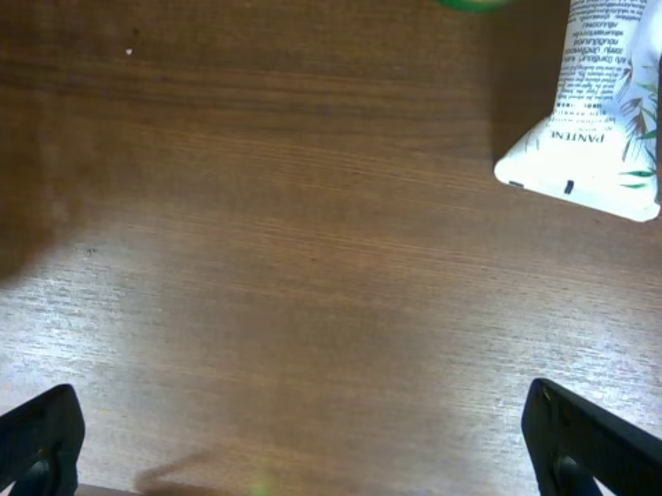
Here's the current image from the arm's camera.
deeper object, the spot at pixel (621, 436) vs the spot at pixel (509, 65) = The spot at pixel (509, 65).
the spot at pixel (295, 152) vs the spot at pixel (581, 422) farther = The spot at pixel (295, 152).
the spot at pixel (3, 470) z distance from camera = 0.072 m.
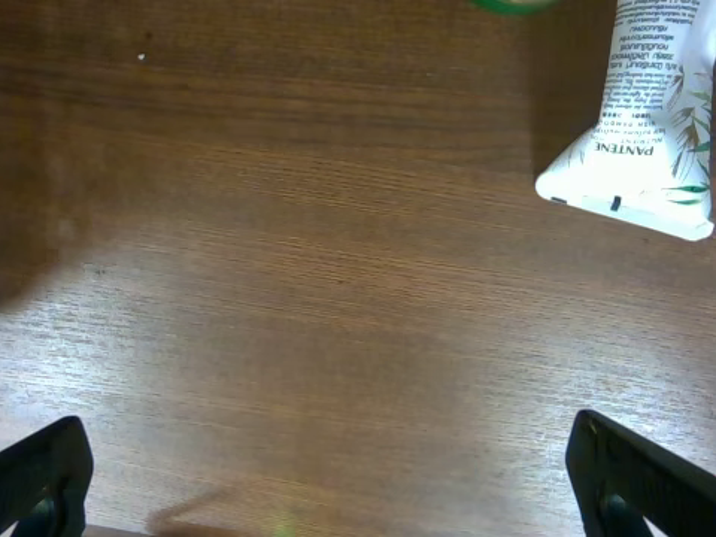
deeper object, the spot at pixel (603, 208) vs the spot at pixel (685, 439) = The spot at pixel (685, 439).
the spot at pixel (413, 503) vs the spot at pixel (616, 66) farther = The spot at pixel (413, 503).
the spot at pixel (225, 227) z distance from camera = 0.273 m.
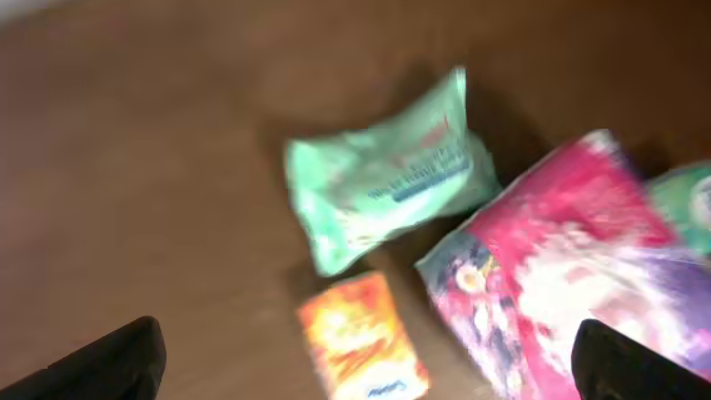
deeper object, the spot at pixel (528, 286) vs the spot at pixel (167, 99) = The spot at pixel (167, 99).
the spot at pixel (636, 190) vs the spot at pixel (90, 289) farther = The spot at pixel (90, 289).
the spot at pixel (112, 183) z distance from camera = 0.258 m.
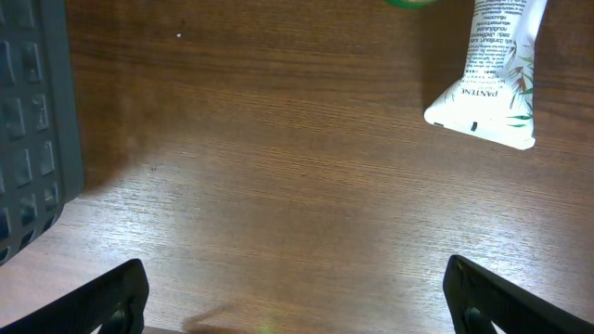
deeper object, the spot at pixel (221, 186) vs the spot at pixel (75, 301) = The spot at pixel (221, 186).
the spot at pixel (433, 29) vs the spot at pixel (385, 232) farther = The spot at pixel (385, 232).
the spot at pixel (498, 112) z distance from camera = 0.202 m.
